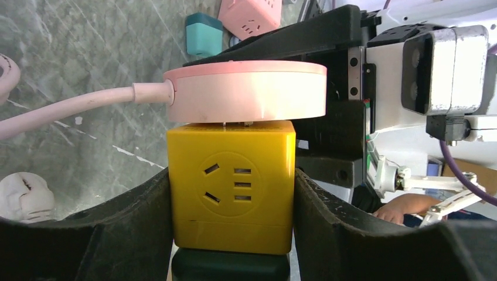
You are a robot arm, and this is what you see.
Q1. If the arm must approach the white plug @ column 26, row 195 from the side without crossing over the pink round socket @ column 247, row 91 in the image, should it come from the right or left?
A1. Left

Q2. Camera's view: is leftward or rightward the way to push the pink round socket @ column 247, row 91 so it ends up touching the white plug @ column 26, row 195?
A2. Leftward

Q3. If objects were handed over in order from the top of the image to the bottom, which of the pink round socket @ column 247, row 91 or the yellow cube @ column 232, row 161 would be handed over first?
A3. The pink round socket

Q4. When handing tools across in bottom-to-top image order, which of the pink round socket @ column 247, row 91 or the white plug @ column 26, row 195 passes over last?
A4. The pink round socket

